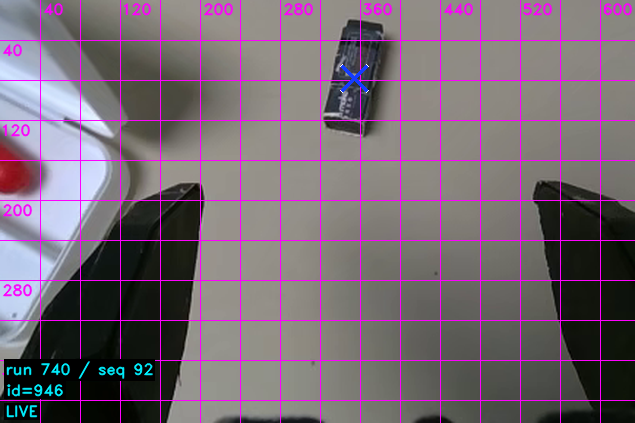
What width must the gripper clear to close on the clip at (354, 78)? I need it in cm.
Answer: Close to 1.8 cm.
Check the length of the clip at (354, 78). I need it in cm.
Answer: I'd guess 4.5 cm.
